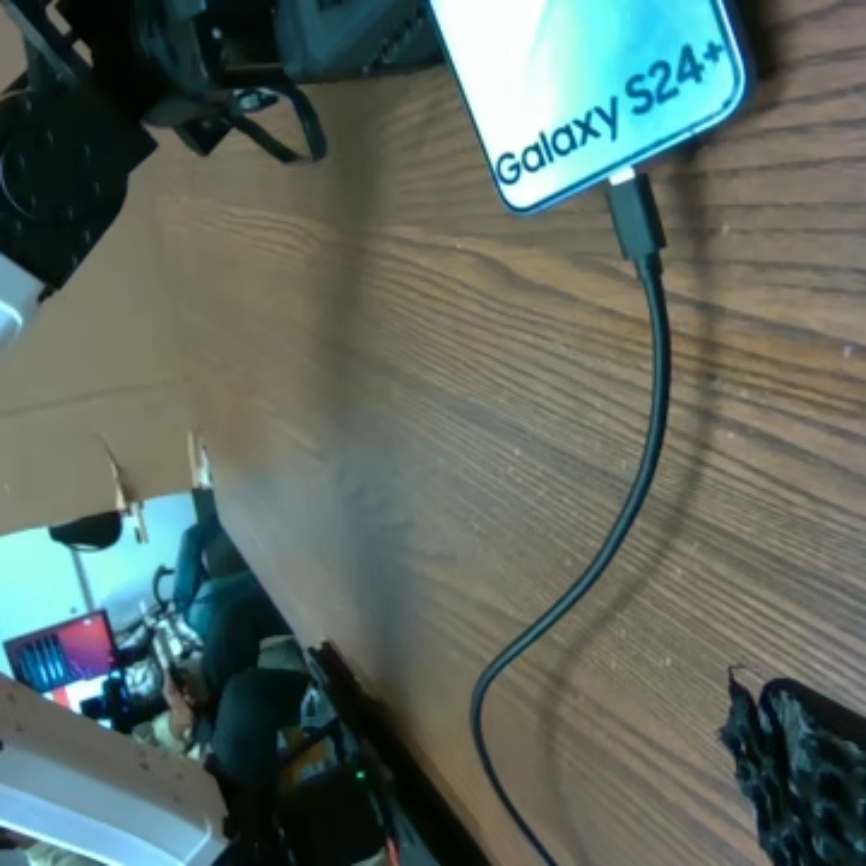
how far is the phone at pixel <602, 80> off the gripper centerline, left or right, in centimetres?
5.4 to the right
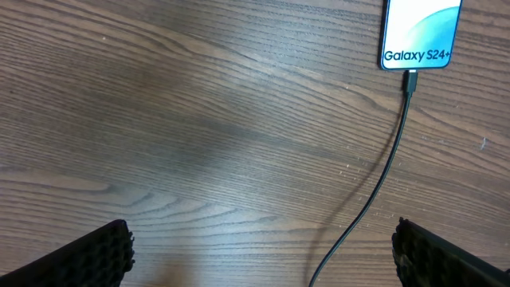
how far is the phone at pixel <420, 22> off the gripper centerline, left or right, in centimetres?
15.8 to the right
